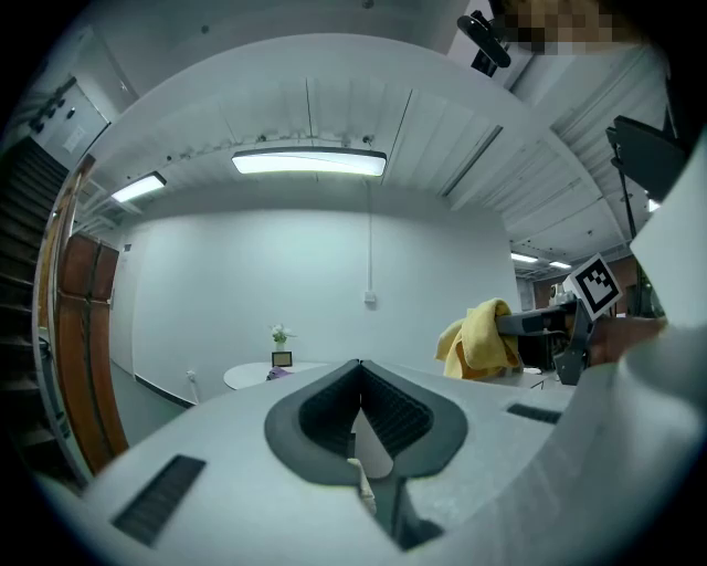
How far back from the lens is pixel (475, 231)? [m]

1.82

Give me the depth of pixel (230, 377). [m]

0.77

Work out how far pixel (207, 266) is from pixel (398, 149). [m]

2.20

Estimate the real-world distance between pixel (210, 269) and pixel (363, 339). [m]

1.67

